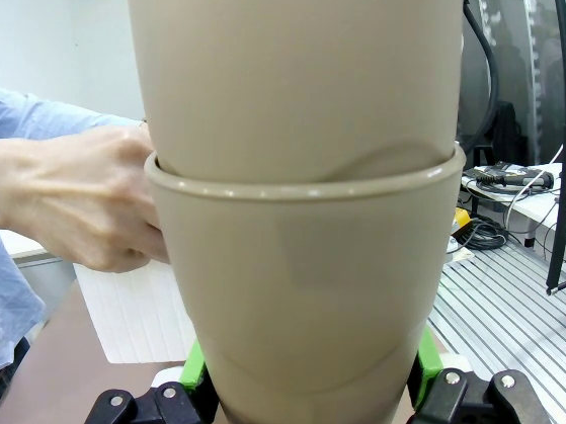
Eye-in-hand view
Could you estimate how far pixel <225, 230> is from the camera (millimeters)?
It's 65 millimeters away.
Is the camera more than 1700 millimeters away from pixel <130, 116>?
yep
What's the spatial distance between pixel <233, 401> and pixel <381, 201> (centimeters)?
About 7.3 centimeters.
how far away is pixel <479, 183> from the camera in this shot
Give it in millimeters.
The depth is 1079 millimeters.
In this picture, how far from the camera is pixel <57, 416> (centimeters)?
Depth: 34.1 centimeters.
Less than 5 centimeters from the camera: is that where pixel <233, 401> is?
nope
